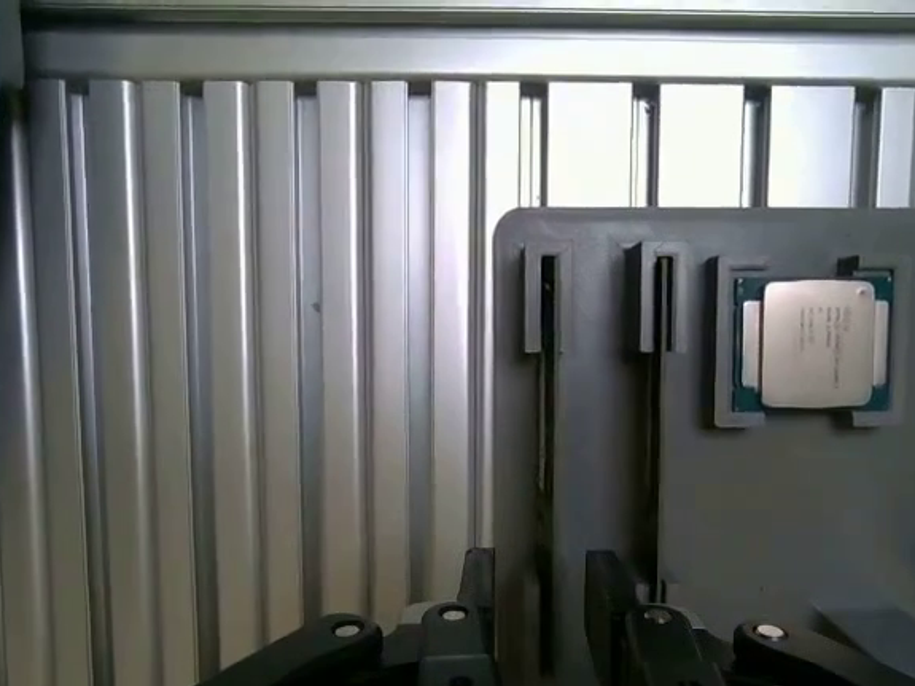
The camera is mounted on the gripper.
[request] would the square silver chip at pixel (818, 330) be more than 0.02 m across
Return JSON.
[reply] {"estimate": true}
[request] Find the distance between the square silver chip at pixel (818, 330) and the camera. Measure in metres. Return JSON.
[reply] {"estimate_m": 0.206}
